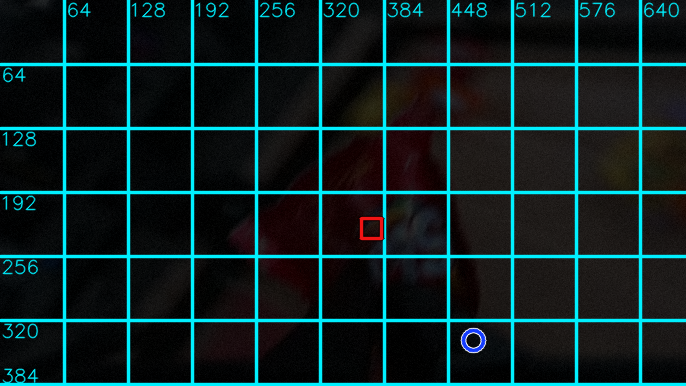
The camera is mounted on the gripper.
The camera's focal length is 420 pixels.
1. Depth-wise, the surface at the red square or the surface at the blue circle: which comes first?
the surface at the blue circle
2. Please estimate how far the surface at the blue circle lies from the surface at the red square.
approx. 45 mm
